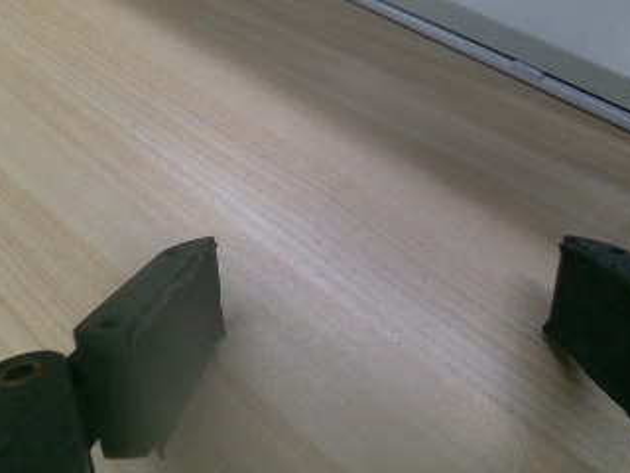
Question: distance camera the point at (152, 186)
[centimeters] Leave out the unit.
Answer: 13

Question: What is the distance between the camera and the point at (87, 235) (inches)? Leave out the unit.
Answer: 5

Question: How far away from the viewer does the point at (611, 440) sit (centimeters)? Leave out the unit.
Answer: 8

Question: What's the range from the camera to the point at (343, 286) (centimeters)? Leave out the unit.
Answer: 11

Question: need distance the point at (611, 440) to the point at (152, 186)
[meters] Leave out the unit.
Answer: 0.13

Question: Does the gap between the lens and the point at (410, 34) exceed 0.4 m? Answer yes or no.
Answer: no

